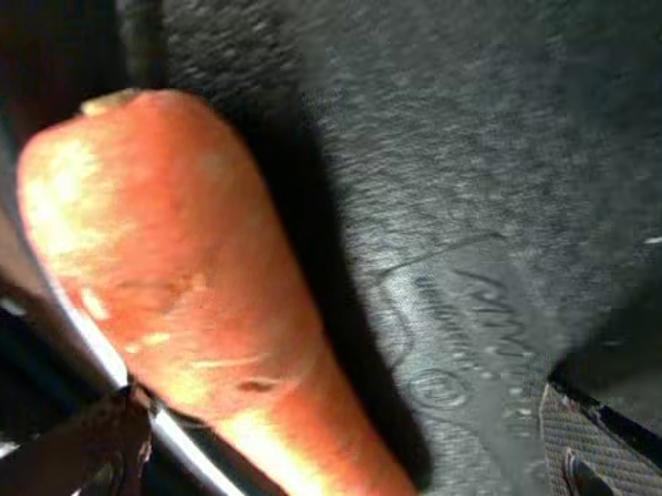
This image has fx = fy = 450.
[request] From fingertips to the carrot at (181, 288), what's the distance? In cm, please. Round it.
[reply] The gap is 5cm.
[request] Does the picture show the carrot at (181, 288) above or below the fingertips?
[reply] In the picture, the carrot at (181, 288) is above the fingertips.
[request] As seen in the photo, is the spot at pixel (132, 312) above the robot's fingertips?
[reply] Yes.
